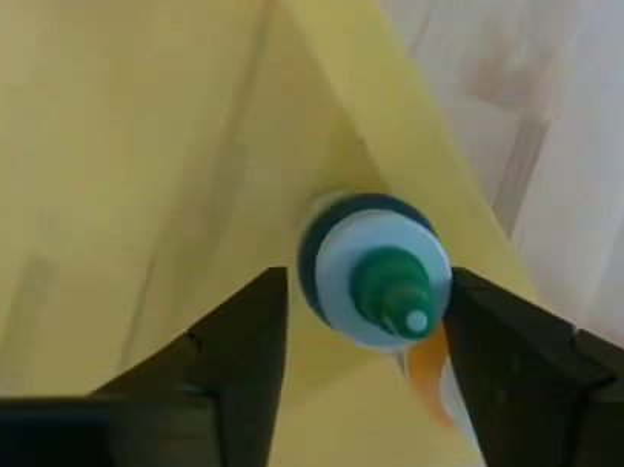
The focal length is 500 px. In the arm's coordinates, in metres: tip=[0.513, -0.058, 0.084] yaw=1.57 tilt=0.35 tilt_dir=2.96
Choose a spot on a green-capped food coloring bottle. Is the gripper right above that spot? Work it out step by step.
Green-capped food coloring bottle: at (374, 286)
Spot straight below the gripper: (375, 294)
Offset right in the image ~ -0.003 m
Offset up in the image ~ 0.005 m
Image right, in the arm's axes = (cos(yaw), sin(yaw)) = (cos(1.57), sin(1.57)) = (0.001, 1.000)
Image up, in the arm's axes = (-sin(yaw), cos(yaw)) = (-1.000, 0.001)
Move = offset right * image right + offset up * image up = -0.003 * (0.001, 1.000) + 0.005 * (-1.000, 0.001) = (-0.005, -0.003) m
Goal = tip + move = (0.513, -0.058) + (-0.005, -0.003) = (0.508, -0.061) m
Length of the move = sqrt((-0.005)**2 + (-0.003)**2) = 0.006 m
Lined up (within 0.02 m)? 0.006 < 0.02, so yes
